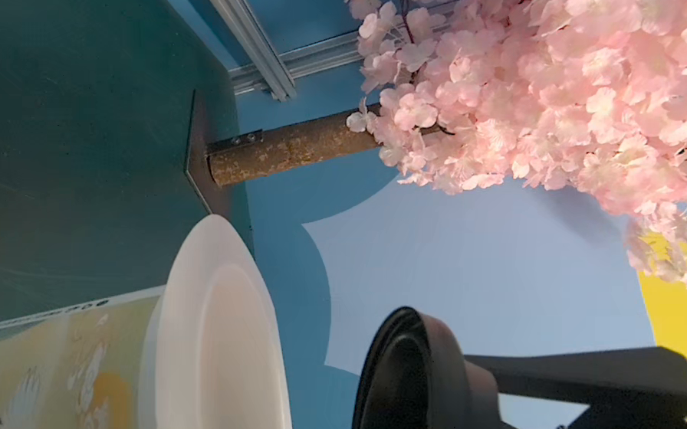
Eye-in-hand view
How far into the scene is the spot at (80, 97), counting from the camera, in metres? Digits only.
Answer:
0.361
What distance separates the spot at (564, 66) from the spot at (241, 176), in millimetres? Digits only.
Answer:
343
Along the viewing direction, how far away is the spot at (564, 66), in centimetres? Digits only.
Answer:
47.7
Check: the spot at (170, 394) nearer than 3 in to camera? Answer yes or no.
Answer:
no
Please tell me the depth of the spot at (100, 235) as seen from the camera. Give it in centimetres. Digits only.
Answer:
36.7
